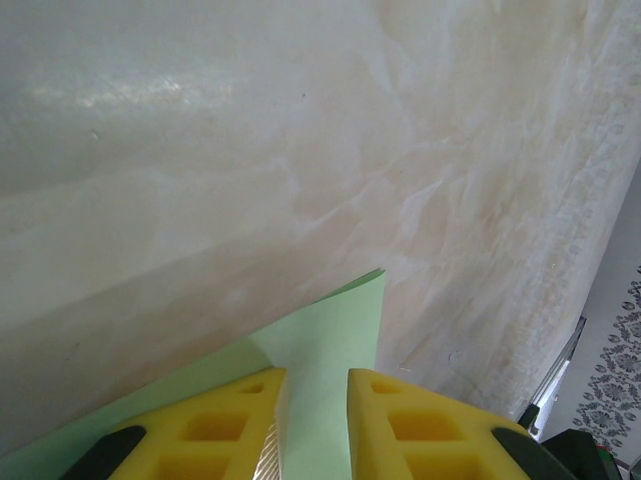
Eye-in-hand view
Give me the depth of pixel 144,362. ~6 centimeters
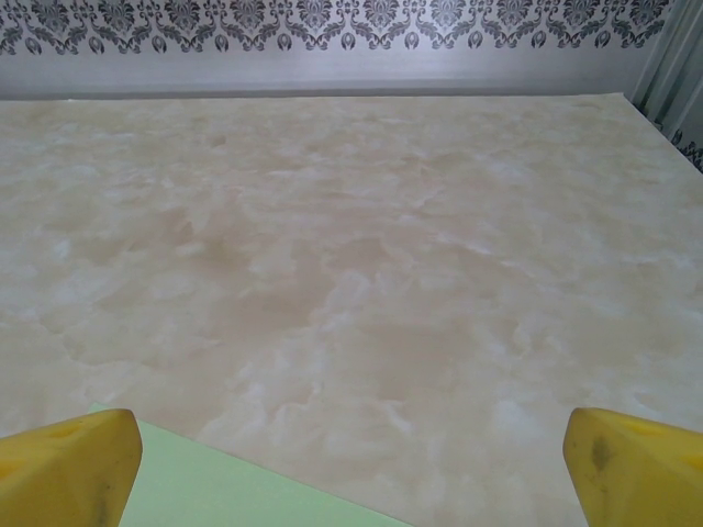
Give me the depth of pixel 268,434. ~18 centimeters
